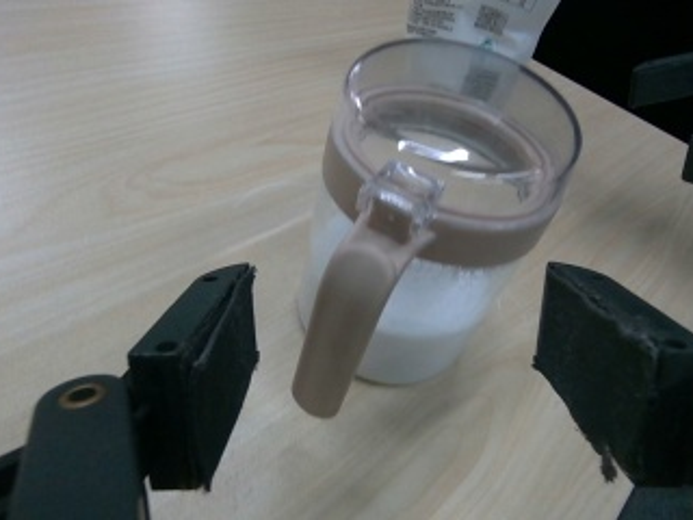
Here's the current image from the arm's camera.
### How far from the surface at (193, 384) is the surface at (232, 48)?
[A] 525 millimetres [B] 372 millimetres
[B]

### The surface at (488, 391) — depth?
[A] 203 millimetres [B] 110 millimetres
[A]

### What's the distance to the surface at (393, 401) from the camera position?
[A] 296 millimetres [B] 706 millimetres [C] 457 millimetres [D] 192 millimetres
[D]

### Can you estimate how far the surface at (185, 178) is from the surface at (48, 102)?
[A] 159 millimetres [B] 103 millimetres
[B]

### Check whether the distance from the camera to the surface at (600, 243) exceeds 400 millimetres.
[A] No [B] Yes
[A]

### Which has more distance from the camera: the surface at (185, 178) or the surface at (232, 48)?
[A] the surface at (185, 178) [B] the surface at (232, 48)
[B]

